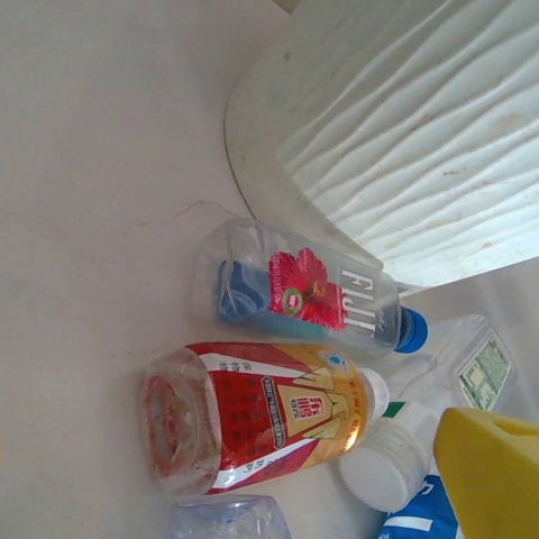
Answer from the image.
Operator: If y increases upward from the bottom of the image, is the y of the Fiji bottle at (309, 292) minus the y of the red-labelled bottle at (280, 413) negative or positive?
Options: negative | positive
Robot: positive
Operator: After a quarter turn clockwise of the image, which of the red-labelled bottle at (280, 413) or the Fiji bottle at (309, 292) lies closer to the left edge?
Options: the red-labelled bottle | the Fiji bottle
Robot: the red-labelled bottle
